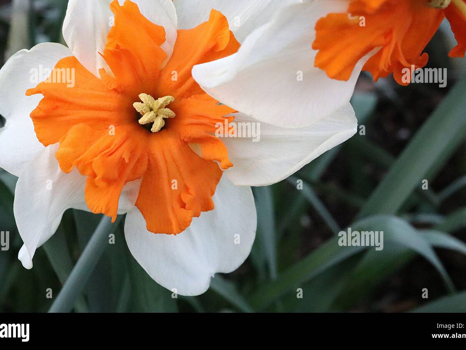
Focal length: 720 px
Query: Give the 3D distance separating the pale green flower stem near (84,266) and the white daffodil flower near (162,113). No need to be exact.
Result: 4 cm
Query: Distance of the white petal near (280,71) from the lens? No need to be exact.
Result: 15 cm
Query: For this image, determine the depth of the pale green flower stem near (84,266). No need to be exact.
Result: 18 cm
